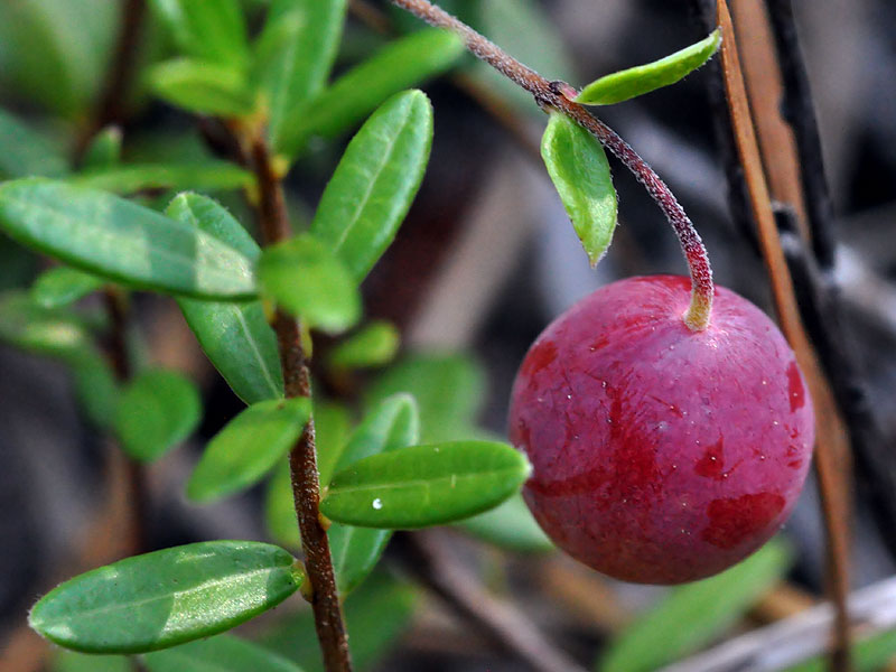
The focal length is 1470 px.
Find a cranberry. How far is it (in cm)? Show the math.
Location: (662, 430)
Endpoints: (584, 300), (738, 560)
Size in pixels = √((738 − 584)² + (560 − 300)²) = 302 px
Physical size ≈ 1.3 cm
Depth = focal length × physical size ÷ size in pixels = 1470 × 1.3 ÷ 302 = 6.3 cm
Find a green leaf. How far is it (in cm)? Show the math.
Location: (167, 597)
Endpoints: (30, 624), (299, 570)
Size in pixels = √((299 − 30)² + (624 − 570)²) = 274 px
Physical size ≈ 1.2 cm
Depth = focal length × physical size ÷ size in pixels = 1470 × 1.2 ÷ 274 = 6.4 cm
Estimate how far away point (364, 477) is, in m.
0.06
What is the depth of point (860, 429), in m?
0.09
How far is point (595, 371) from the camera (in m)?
0.07
